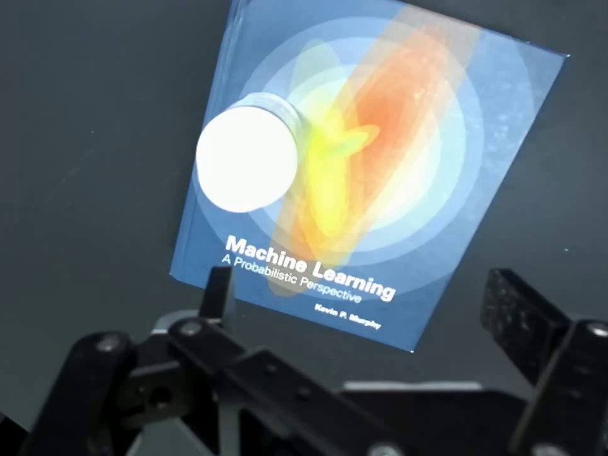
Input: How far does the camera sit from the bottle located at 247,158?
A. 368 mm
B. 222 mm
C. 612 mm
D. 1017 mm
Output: B
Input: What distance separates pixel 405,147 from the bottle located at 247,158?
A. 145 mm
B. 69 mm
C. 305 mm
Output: A
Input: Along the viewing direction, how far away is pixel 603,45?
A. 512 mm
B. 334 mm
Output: B
